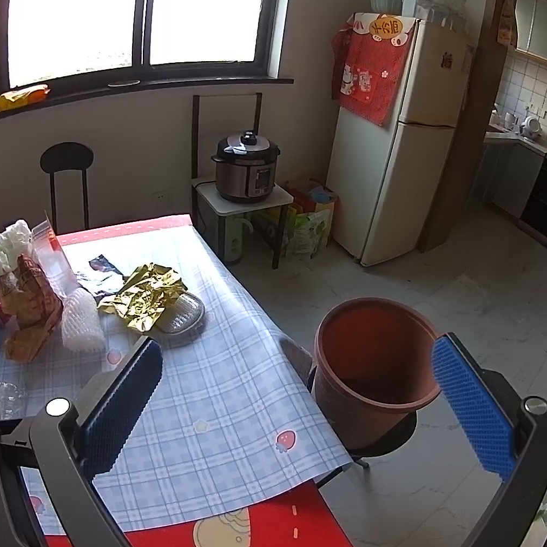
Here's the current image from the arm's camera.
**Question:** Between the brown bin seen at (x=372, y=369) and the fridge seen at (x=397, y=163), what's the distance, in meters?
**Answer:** roughly 1.098 metres

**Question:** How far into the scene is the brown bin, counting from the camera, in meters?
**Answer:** roughly 0.702 metres

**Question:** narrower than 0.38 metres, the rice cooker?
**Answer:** yes

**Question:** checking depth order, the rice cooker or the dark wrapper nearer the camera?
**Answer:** the dark wrapper

